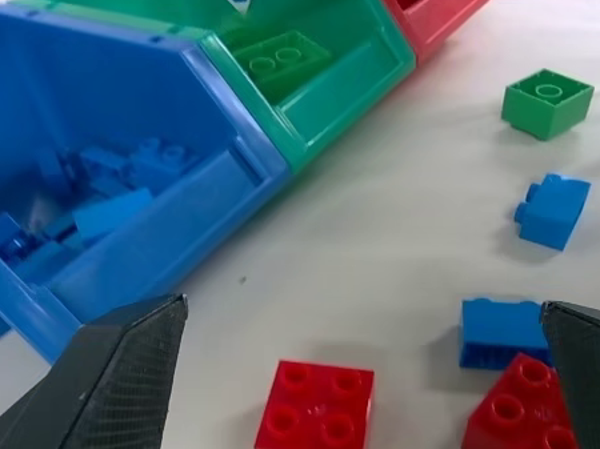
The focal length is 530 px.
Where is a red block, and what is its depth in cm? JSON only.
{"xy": [316, 424], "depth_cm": 15.4}
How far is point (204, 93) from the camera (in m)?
0.214
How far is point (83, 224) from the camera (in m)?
0.209
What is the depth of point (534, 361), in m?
0.161
